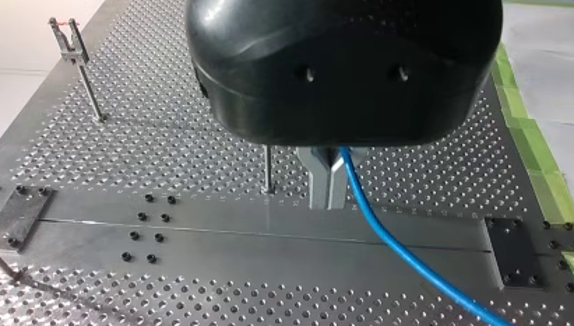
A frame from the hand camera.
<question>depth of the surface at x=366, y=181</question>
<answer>Looks like 604 mm.</answer>
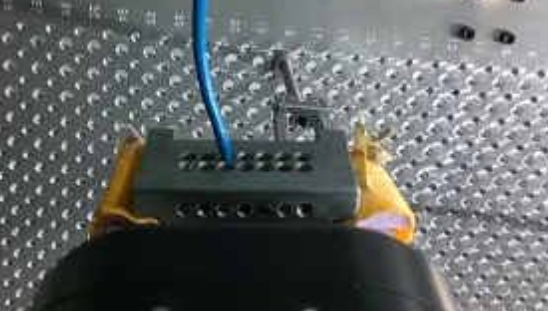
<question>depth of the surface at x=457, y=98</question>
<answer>Looks like 457 mm.</answer>
